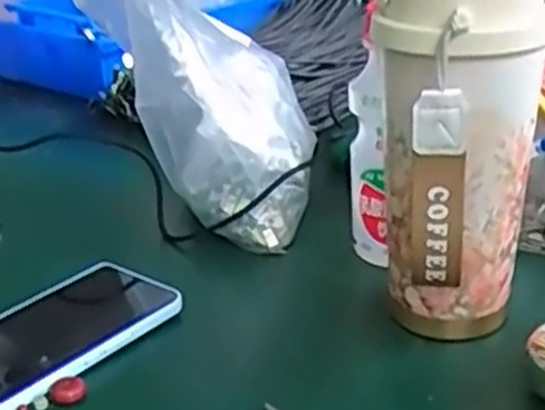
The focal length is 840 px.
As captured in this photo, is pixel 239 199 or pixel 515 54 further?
pixel 239 199

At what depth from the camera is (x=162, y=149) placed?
59.6 cm

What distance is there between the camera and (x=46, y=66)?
2.975 ft

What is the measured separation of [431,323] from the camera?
1.508ft

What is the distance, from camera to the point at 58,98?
2.899 ft

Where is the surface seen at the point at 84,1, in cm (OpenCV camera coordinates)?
(-15.0, -16.2, 68.6)

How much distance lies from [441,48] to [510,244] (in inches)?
4.73

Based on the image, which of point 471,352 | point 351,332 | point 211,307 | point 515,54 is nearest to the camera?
point 515,54

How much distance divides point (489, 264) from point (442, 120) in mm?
92

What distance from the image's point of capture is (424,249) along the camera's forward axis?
1.351 ft

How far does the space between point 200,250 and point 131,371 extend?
0.142 metres

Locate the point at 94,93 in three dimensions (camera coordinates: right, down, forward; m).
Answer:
(-0.178, -0.111, 0.852)

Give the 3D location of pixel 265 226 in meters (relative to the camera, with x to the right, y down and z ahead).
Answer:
(-0.005, 0.014, 0.572)

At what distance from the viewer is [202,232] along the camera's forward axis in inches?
23.53

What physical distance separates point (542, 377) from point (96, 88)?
0.577m

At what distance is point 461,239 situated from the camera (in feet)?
1.371

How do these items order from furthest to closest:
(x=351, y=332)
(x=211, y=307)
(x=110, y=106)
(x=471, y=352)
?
(x=110, y=106) > (x=211, y=307) > (x=351, y=332) > (x=471, y=352)

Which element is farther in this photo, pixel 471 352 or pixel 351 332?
pixel 351 332

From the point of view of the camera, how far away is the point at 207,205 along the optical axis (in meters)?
0.574

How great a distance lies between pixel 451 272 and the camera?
0.413 meters

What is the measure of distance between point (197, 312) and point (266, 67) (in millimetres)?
183

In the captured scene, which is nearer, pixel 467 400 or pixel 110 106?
pixel 467 400

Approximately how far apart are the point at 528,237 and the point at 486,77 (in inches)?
7.38
